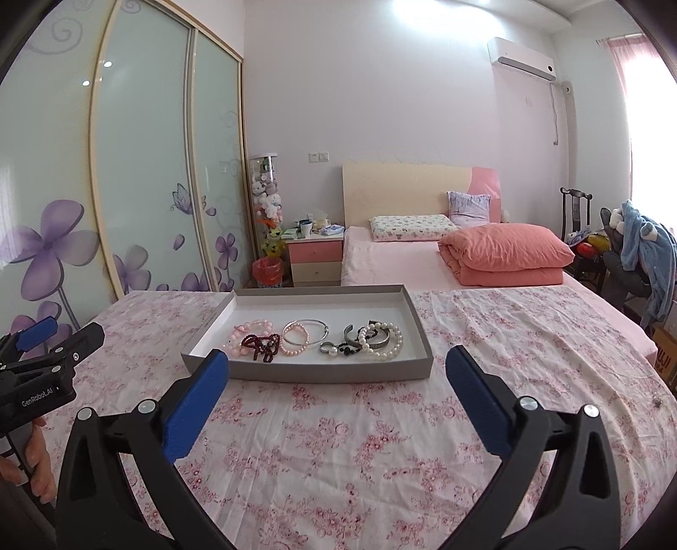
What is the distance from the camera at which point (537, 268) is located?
3.372 feet

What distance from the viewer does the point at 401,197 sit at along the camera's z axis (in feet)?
6.966

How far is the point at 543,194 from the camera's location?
6.698 feet

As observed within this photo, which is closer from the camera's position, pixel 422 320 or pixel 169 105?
pixel 422 320

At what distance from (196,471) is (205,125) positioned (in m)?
1.943

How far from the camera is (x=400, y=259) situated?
59.70 inches

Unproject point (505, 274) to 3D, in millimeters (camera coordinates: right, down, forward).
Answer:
(803, 0, 1071)

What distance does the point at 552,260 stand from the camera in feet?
3.230

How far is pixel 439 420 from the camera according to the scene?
0.738 feet

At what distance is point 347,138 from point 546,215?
2257mm

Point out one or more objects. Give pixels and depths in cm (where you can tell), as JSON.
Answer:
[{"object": "shallow grey tray", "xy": [338, 374], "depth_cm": 28.2}, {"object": "pink bead bracelet", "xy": [250, 328]}, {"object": "pink bed", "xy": [423, 262], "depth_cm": 143.9}, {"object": "pearl strand", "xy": [305, 334]}, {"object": "floral cloth", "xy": [360, 444], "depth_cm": 21.2}, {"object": "nightstand", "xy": [315, 260], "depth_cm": 208.3}]

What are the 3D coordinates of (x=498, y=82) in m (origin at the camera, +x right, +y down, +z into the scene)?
(1.579, -1.888, 1.667)

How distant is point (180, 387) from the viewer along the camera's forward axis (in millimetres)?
74

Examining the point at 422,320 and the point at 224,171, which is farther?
the point at 224,171

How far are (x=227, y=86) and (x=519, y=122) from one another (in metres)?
2.743

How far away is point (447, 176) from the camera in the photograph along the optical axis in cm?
203.2

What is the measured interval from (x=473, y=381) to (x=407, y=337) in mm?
293

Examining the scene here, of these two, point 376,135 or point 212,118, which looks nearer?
point 212,118
